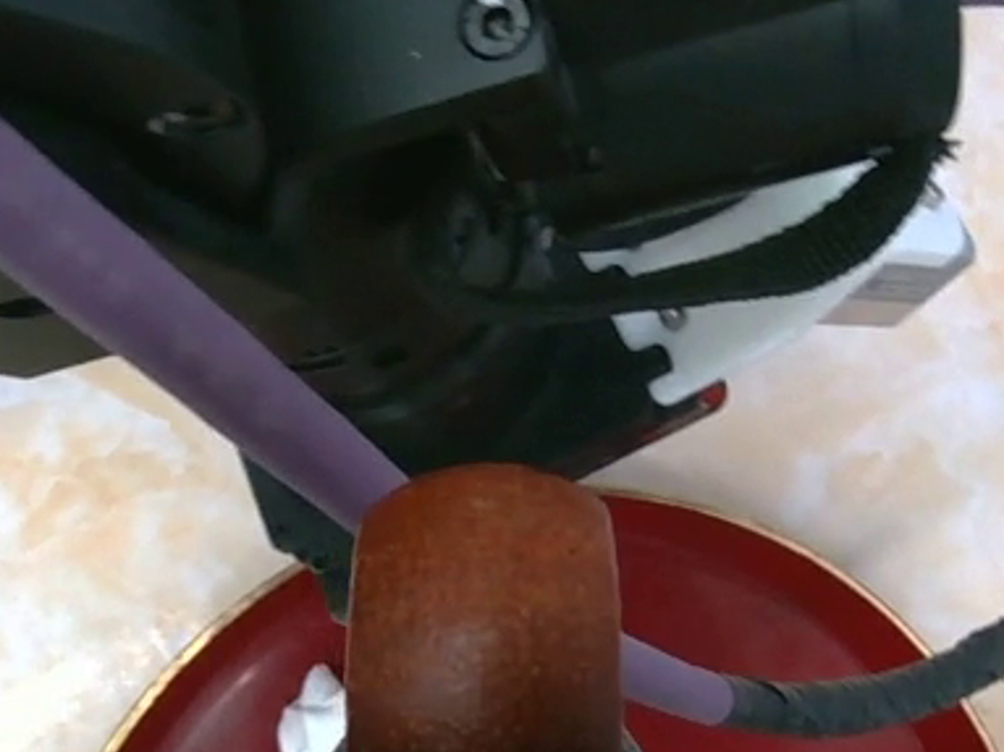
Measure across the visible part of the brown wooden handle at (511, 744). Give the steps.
Actual span ≈ 1.7 cm
Edges: (349, 744), (619, 744)
Apparent span = 619 − 349 = 270 px
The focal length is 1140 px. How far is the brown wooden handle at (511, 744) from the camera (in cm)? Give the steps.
Depth = focal length × actual span / apparent span = 1140 × 1.7 / 270 = 7.2 cm
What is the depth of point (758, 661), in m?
0.361
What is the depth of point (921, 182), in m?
0.147
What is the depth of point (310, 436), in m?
0.098
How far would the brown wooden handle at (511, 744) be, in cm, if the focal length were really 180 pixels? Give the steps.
Depth = focal length × actual span / apparent span = 180 × 1.7 / 270 = 1.1 cm
